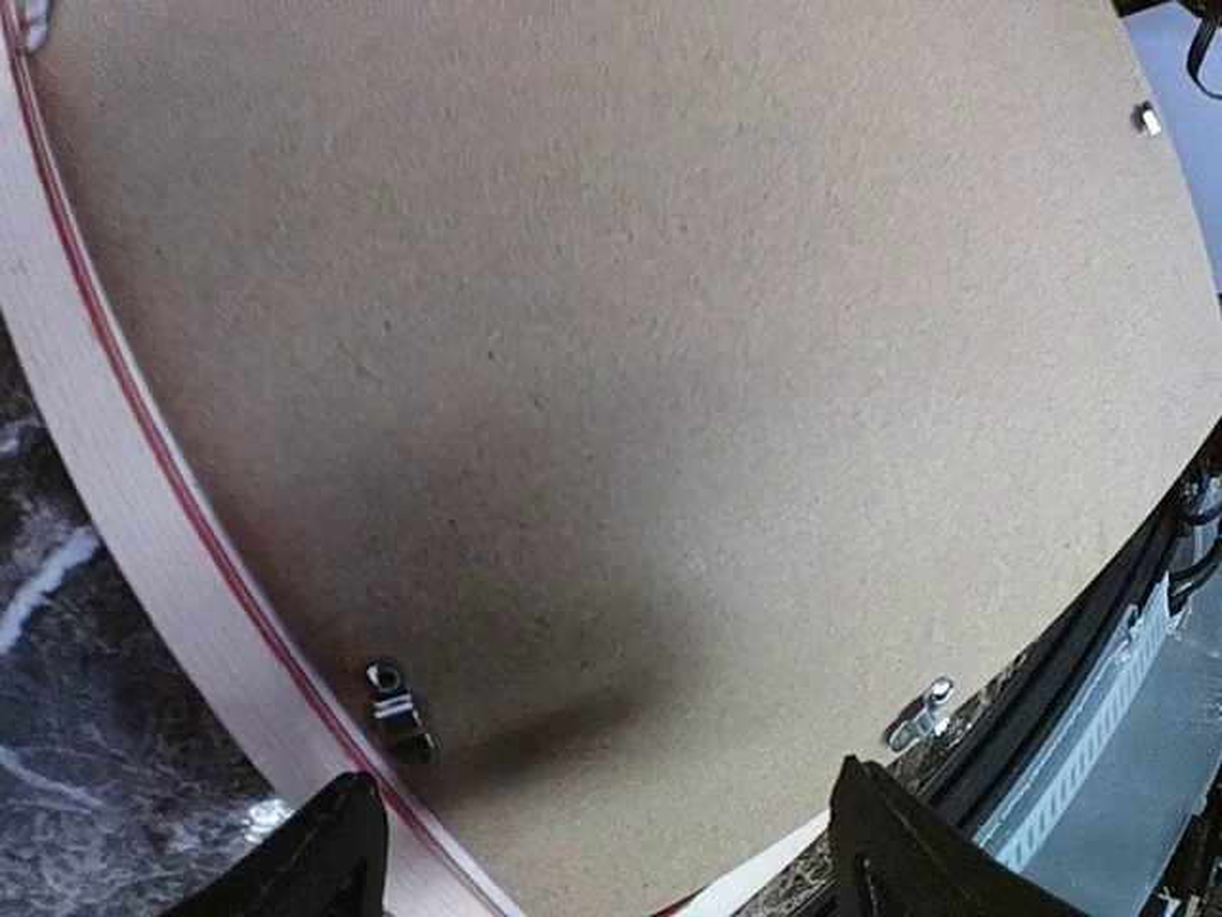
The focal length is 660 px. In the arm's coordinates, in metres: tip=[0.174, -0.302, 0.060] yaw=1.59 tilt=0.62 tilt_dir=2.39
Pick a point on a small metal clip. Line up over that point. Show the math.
Small metal clip: pixel (396, 715)
Spot straight below the gripper: (526, 726)
Gap right in the image ≈ -0.027 m
Gap up in the image ≈ 0.007 m
Image right, in the arm's axes = (cos(yaw), sin(yaw)) = (cos(1.59), sin(1.59)) = (-0.019, 1.000)
Image up, in the arm's axes = (-sin(yaw), cos(yaw)) = (-1.000, -0.019)
Move = gap right × image right + gap up × image up = -0.027 × (-0.019, 1.000) + 0.007 × (-1.000, -0.019) = (-0.006, -0.027) m
Goal = tip + move = (0.174, -0.302) + (-0.006, -0.027) = (0.168, -0.329) m
Length of the move = √((-0.006)² + (-0.027)²) = 0.028 m
Lined up to begin with (within 0.02 m)? 0.028 ≥ 0.02, so no
